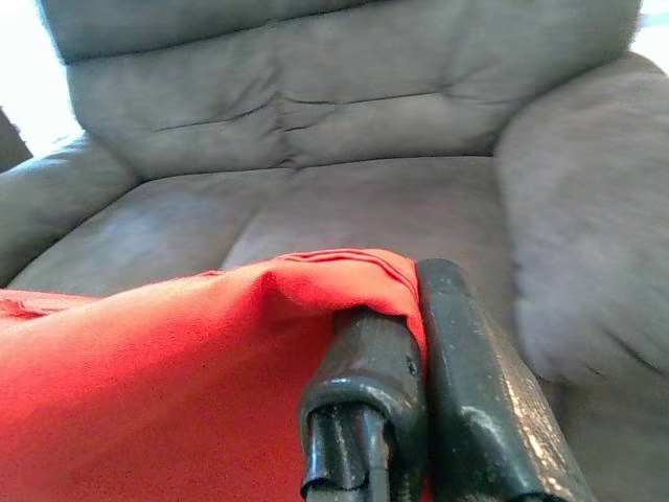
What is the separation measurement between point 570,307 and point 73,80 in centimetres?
126.2

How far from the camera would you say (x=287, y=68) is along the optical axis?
3.071 ft

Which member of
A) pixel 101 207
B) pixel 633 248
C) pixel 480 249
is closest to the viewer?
pixel 633 248

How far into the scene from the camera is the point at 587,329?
39.2 cm

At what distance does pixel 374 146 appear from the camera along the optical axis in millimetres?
902

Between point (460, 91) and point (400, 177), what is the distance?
0.695 ft

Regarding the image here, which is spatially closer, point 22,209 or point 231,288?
point 231,288

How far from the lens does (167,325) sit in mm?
76

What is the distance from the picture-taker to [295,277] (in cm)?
7.0

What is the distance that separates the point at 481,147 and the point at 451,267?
33.10 inches

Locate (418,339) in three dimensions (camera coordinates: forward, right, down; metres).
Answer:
(0.064, 0.013, 0.014)

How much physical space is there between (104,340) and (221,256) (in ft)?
2.308

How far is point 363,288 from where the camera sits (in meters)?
0.066

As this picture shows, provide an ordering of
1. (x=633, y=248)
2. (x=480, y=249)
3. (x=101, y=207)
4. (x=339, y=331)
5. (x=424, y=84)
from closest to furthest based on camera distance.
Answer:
(x=339, y=331) < (x=633, y=248) < (x=480, y=249) < (x=424, y=84) < (x=101, y=207)

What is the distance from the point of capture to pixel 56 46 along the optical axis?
1.096 metres

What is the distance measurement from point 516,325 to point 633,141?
0.278 metres

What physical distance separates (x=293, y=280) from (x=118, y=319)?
0.124 ft

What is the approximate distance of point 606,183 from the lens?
1.589ft

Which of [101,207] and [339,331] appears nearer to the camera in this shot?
[339,331]

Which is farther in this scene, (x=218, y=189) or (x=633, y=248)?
(x=218, y=189)

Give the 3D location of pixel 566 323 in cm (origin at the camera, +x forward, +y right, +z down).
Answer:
(40.9, 22.6, 7.5)

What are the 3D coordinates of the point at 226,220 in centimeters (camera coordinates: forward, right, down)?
(83.1, -21.2, -5.3)

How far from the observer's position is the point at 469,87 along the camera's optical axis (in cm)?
82.6
